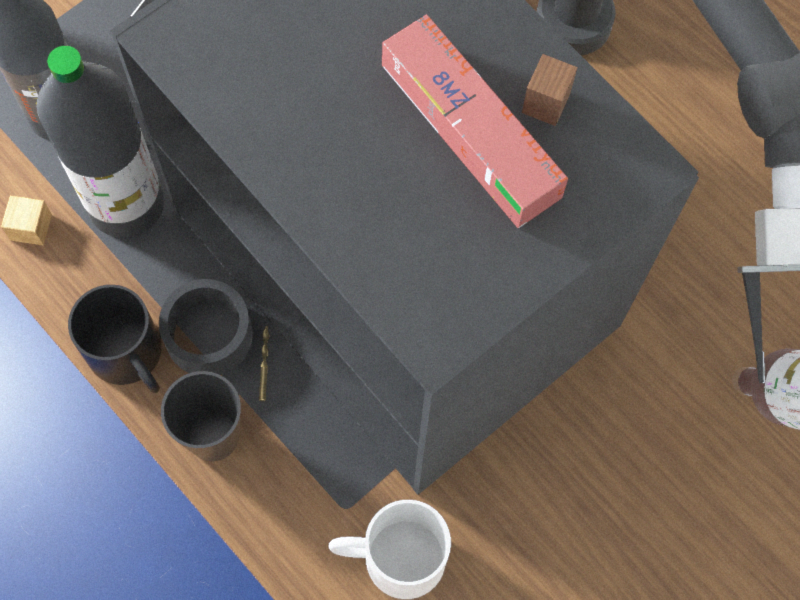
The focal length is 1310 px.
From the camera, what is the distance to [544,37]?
113.8cm

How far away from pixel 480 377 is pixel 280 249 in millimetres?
267

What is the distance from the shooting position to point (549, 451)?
4.580 ft

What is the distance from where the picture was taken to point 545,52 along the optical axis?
1.132 metres

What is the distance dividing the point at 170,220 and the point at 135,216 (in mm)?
57

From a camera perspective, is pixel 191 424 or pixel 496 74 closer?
pixel 496 74

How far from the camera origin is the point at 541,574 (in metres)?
1.351

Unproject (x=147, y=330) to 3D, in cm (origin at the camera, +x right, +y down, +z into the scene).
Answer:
(-26.0, 3.1, 134.6)

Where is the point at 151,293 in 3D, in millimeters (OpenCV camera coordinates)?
(-276, -7, 1451)

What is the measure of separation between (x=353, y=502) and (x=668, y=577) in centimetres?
33.5

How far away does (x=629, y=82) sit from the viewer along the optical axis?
5.098ft

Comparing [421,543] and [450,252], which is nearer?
[450,252]

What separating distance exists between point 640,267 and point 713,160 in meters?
0.340

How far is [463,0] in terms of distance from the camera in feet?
3.771

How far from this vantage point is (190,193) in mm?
1464

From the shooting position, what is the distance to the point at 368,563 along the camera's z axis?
1289mm

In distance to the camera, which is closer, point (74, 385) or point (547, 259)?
point (547, 259)
